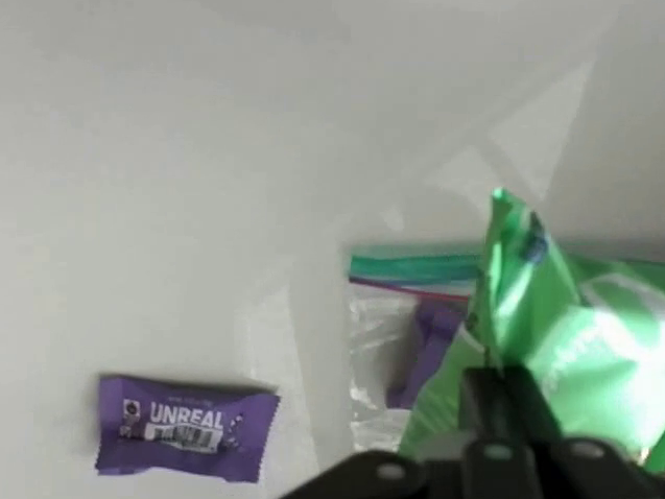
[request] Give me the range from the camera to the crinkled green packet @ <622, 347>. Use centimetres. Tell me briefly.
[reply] The crinkled green packet @ <622, 347> sits 16.2 cm from the camera.
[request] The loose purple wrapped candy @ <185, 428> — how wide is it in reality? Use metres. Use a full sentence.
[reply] The loose purple wrapped candy @ <185, 428> has a width of 0.038 m.
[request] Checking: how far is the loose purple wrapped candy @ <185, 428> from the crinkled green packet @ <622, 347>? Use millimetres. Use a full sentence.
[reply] The distance separating the loose purple wrapped candy @ <185, 428> and the crinkled green packet @ <622, 347> is roughly 208 mm.
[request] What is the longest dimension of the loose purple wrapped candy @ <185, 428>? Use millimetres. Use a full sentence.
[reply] The length of the loose purple wrapped candy @ <185, 428> is about 72 mm.
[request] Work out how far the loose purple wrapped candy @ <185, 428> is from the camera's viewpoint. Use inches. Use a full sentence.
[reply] The depth of the loose purple wrapped candy @ <185, 428> is 12.7 in.
